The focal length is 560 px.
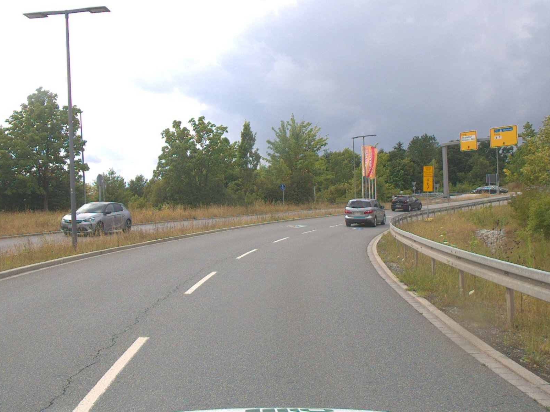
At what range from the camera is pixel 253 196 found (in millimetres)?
57586

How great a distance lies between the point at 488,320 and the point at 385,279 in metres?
4.12

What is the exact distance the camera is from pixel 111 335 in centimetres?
628

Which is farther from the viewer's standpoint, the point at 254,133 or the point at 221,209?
the point at 254,133

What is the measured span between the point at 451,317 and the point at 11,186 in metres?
41.3

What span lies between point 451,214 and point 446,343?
109 feet

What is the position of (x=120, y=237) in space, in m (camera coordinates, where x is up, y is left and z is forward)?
(-1.08, 5.60, 20.01)

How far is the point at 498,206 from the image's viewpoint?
51.4m

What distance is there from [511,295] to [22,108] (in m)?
43.5

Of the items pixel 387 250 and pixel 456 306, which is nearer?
pixel 456 306

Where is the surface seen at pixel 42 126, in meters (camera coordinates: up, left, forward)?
(5.76, 17.72, 41.72)

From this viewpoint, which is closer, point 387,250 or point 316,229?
point 387,250

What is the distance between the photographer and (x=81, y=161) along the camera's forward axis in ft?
150

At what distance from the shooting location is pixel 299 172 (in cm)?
6215

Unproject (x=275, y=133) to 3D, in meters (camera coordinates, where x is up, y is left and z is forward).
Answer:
(8.26, -0.06, 65.71)

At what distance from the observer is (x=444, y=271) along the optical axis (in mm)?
10355

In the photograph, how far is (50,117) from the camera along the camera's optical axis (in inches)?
1692

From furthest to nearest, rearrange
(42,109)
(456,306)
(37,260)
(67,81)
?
1. (42,109)
2. (67,81)
3. (37,260)
4. (456,306)

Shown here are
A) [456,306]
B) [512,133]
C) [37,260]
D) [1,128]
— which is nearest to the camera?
[456,306]

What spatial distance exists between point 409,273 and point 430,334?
402 cm

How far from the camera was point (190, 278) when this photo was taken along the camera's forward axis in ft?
35.9

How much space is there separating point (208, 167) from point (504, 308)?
46799mm

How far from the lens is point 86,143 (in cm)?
4460
